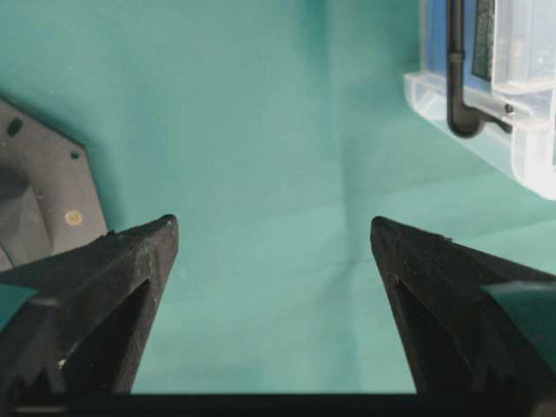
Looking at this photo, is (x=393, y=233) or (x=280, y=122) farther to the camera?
(x=280, y=122)

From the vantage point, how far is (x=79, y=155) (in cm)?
37.6

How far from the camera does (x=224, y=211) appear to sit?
43.0 centimetres

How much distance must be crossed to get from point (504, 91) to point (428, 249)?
6.37 inches

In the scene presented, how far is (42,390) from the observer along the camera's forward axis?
9.1cm

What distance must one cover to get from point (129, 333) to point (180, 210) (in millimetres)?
292

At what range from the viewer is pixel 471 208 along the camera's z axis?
47.1cm

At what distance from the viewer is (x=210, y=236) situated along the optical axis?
437 mm

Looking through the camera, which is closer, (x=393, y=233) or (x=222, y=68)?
(x=393, y=233)

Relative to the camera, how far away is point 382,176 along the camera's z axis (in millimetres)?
443

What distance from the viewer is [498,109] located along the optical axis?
11.19 inches

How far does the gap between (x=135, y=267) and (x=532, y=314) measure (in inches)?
3.34

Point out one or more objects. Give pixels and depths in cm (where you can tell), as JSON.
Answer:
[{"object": "case", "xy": [486, 95]}, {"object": "grey plate", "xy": [40, 187], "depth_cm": 38.3}]

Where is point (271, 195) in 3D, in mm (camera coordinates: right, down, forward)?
(2, -7, 432)

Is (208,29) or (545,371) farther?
(208,29)

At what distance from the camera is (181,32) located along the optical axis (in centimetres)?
37.2

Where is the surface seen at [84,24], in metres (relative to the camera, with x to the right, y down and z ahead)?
(-0.120, -0.117, 0.360)

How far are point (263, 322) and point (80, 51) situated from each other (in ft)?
0.860
